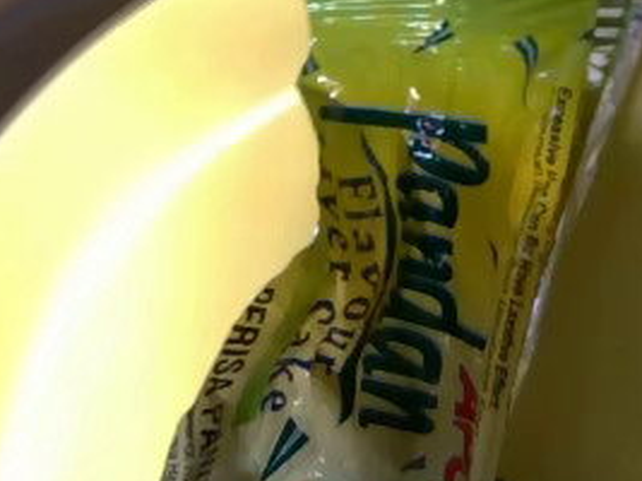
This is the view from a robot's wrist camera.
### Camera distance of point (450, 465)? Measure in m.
0.09

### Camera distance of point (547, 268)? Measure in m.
0.10

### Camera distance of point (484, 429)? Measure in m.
0.09

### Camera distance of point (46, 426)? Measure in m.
0.13

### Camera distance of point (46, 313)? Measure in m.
0.12

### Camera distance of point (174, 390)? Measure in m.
0.12

